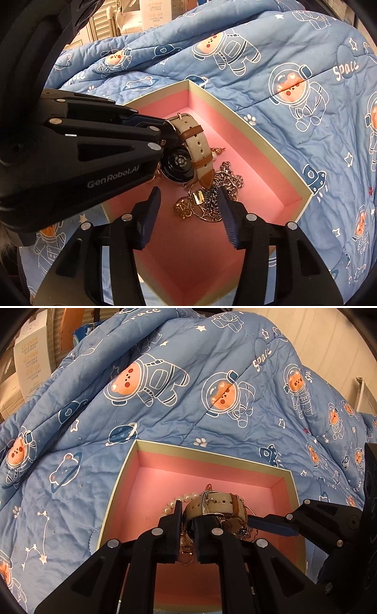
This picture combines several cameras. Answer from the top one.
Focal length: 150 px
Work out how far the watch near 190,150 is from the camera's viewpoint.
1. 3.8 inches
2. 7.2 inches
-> 1.
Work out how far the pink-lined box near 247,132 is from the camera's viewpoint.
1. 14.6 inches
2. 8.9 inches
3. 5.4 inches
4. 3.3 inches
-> 3.
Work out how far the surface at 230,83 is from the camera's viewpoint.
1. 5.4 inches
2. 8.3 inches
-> 2.
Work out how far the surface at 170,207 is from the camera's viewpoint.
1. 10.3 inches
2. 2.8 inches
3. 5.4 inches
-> 3.
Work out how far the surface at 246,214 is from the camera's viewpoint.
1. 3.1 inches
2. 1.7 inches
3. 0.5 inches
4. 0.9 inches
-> 1.
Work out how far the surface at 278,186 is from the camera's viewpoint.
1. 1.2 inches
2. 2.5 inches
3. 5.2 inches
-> 3.
